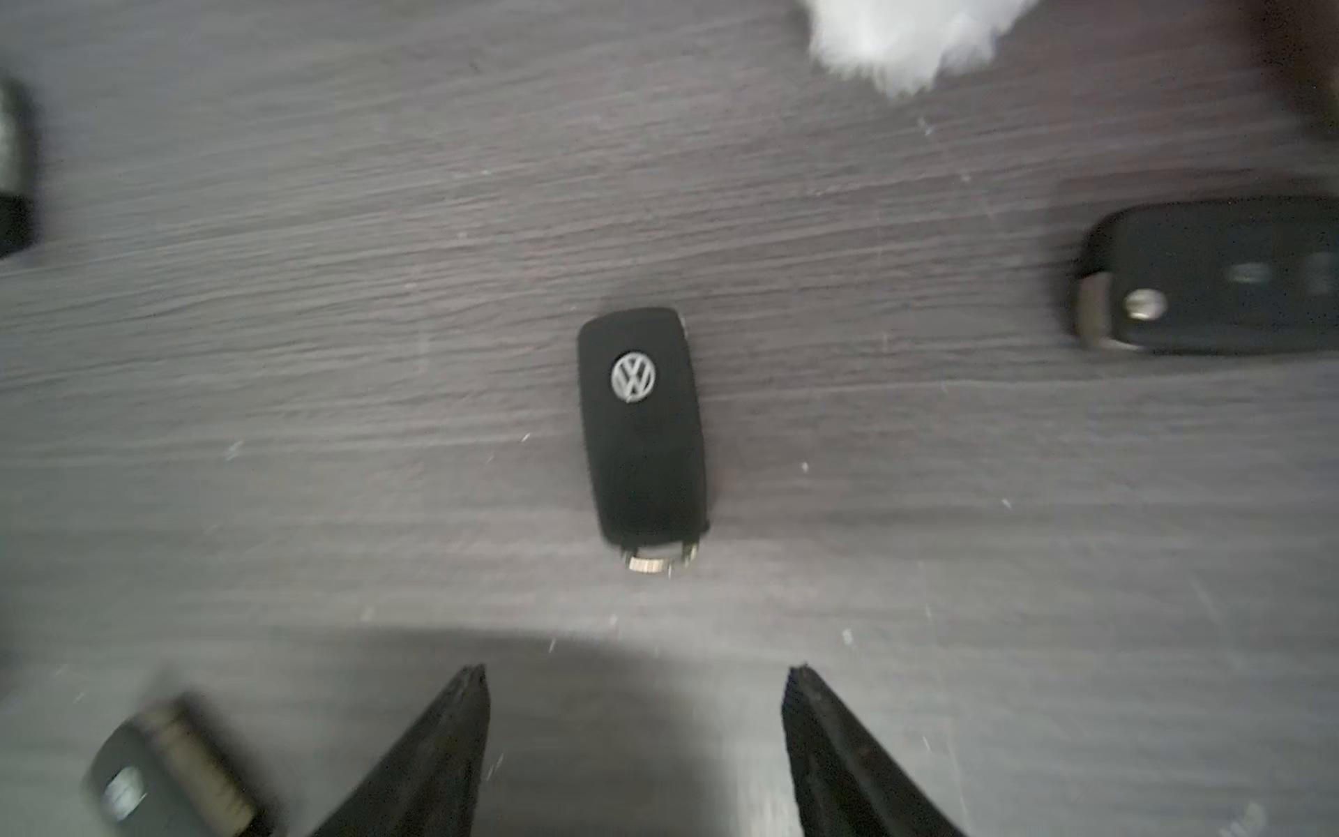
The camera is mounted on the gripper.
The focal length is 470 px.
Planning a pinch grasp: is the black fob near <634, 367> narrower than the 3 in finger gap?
Yes.

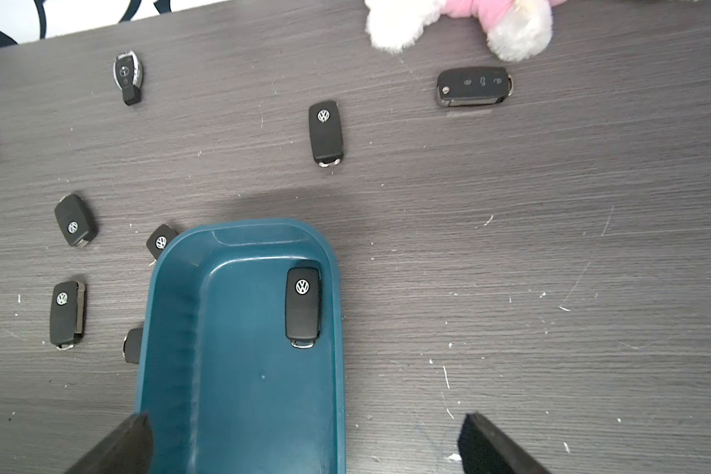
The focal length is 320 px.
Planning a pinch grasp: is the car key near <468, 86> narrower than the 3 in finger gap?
Yes.

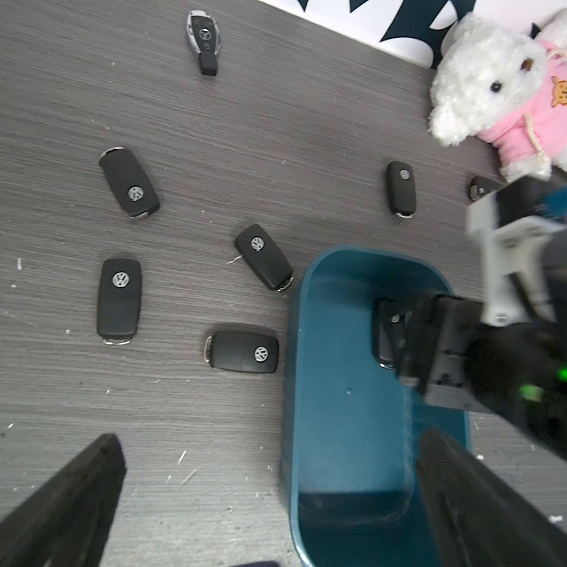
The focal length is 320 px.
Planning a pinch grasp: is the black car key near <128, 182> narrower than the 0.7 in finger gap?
No.

